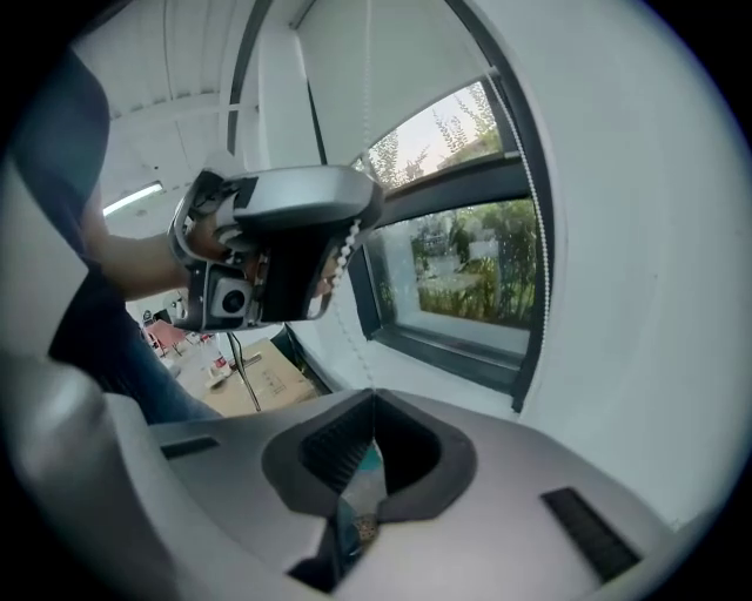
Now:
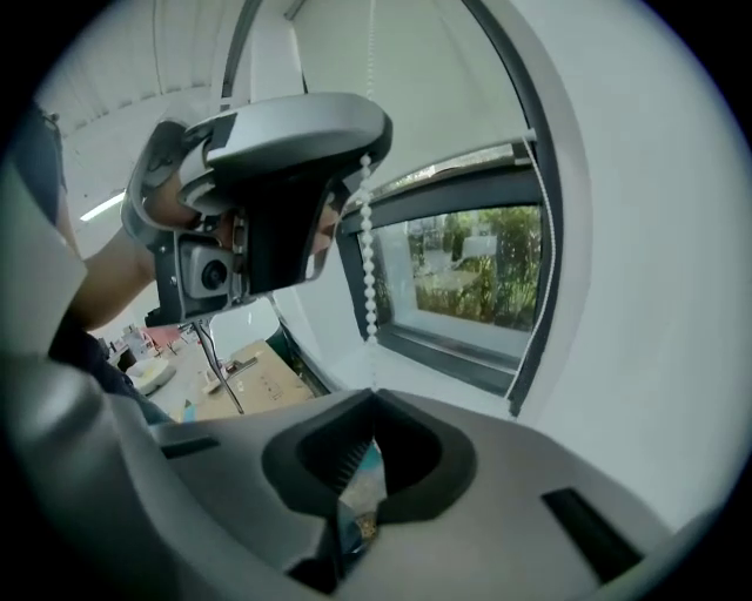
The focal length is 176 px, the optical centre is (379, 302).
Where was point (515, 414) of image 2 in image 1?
[517, 411]
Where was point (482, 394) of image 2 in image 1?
[485, 392]
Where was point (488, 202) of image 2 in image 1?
[484, 197]
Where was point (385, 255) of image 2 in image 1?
[389, 257]
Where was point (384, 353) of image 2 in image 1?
[387, 352]
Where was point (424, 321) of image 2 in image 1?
[427, 321]
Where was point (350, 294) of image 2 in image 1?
[354, 293]
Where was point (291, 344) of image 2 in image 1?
[296, 345]
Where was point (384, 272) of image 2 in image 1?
[388, 276]
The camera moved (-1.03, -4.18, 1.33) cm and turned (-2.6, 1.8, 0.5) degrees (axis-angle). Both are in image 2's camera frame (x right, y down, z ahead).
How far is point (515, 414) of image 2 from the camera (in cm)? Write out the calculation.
In image 1: (517, 411)
Lens distortion: too large to triangulate
Estimated depth ≈ 41.5 cm
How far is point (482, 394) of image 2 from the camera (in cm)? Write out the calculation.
In image 1: (485, 392)
Lens distortion: too large to triangulate
Estimated depth ≈ 52.3 cm
